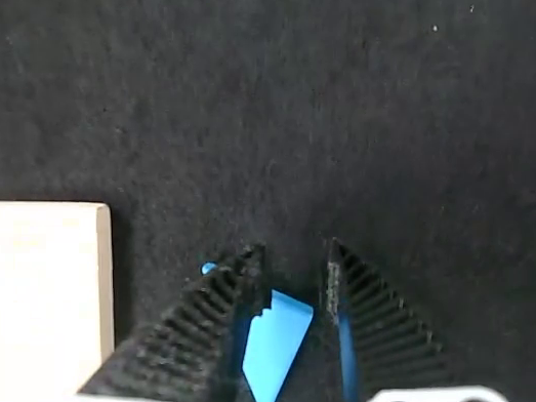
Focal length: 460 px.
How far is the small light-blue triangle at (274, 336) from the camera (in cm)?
13.1
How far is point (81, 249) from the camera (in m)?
0.14
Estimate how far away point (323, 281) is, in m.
0.14
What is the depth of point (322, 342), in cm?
14.1
